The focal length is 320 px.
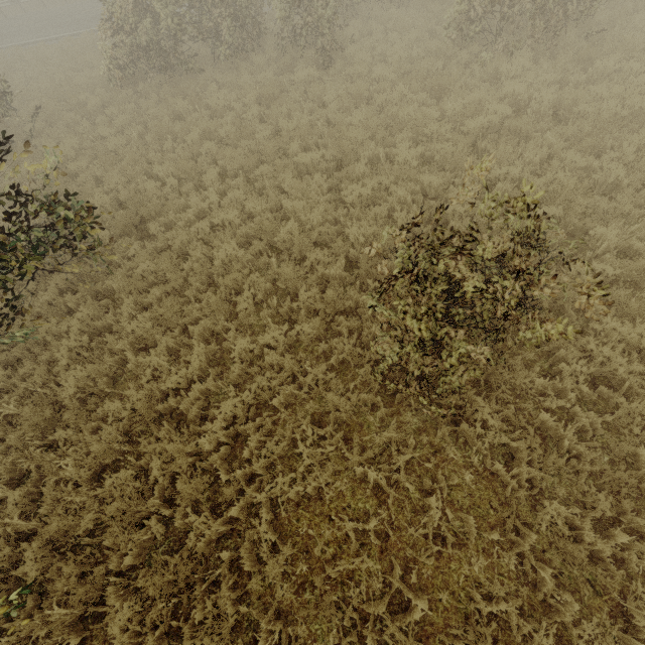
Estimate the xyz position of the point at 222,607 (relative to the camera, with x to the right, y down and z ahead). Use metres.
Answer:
(-1.24, 3.51, 3.98)

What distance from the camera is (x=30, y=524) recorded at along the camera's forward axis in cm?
471

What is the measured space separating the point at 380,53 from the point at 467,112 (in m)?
5.43

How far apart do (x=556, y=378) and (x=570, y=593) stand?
101 inches

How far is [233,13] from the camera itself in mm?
11320

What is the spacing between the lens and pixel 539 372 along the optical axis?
490 cm

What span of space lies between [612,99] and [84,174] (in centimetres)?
1371

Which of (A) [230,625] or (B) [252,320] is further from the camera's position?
(B) [252,320]

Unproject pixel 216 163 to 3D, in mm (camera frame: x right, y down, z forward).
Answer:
(-3150, -4703, 9555)

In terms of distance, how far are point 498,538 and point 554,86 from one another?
10.8 metres

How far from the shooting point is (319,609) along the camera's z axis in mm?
3871

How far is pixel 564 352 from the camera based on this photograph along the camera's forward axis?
5.00m

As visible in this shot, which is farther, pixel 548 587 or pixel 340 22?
pixel 340 22

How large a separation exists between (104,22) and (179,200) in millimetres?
9516

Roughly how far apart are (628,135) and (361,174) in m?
5.54

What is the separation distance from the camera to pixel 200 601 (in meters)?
3.95

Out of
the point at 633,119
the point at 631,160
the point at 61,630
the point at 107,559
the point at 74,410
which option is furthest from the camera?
the point at 633,119

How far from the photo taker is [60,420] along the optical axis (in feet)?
18.5

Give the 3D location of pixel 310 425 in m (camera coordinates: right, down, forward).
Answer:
(-0.17, 1.52, 4.75)

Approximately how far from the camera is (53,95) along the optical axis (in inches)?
525

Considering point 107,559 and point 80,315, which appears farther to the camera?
point 80,315

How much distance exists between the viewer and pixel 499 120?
25.0 ft

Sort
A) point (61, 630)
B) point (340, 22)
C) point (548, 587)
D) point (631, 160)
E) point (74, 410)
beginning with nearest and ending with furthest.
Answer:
1. point (548, 587)
2. point (61, 630)
3. point (74, 410)
4. point (631, 160)
5. point (340, 22)
